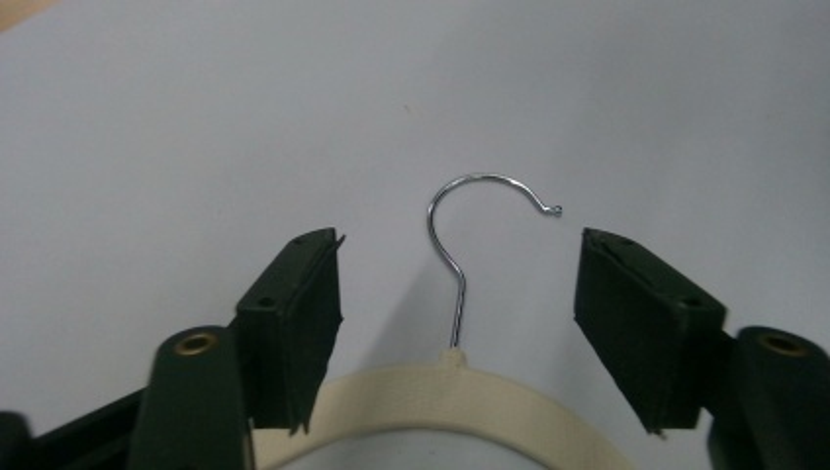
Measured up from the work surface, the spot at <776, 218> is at 0.0 cm.
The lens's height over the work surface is 14.2 cm.
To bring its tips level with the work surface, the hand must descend 4.0 cm.
